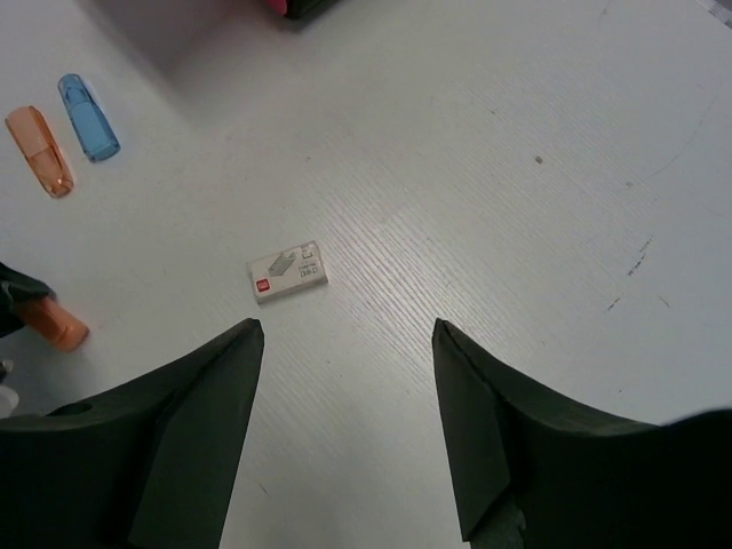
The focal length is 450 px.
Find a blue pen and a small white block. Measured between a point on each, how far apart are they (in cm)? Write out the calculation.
Blue pen: pixel (95, 134), depth ≈ 36.2 cm
Small white block: pixel (288, 271), depth ≈ 32.9 cm
Difference in the image plane ≈ 20.0 cm
Depth difference = 36.2 − 32.9 = 3.3 cm
Straight-line distance = √(difference in the image plane² + depth difference²) = √(20.0² + 3.3²) = 20.3 cm
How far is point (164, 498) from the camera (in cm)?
8.0
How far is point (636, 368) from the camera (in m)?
0.32
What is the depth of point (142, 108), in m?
0.38
